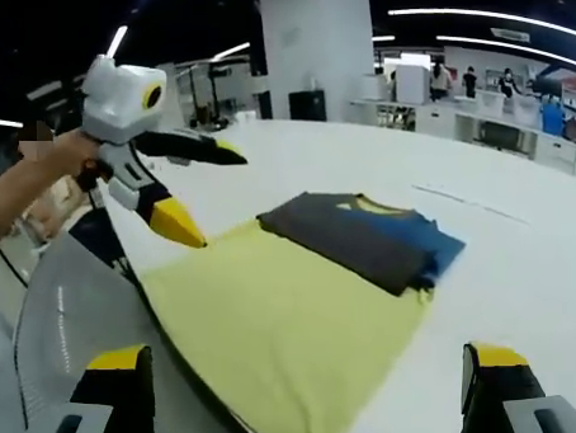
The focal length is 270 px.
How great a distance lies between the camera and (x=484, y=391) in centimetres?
5.6

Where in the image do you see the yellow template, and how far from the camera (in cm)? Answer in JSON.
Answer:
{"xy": [287, 319], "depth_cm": 29.7}

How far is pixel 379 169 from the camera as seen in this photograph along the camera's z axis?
27.40 inches

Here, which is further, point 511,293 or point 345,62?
point 345,62

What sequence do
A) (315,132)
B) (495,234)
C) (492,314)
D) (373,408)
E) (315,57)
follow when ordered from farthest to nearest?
(315,57) > (315,132) > (495,234) > (492,314) > (373,408)

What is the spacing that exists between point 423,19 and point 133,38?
608.8cm

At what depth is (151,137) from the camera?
0.26 metres

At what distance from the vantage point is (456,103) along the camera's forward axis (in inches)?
92.68

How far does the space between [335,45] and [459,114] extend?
159.5 centimetres

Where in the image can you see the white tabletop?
[566,269]

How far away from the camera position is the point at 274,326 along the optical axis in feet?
0.95

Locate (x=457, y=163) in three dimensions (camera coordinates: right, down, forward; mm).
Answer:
(516, -173, 698)

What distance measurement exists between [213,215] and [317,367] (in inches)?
16.33

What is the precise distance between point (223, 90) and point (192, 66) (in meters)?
1.00

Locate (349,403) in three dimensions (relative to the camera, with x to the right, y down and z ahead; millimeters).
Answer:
(52, 166, 193)

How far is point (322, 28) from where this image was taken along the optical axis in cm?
244.4

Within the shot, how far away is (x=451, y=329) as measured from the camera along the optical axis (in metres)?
0.24

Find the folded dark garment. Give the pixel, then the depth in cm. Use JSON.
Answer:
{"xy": [357, 238], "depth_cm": 41.9}

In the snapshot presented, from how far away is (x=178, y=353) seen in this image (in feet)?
0.93

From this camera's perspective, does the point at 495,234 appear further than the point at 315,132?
No
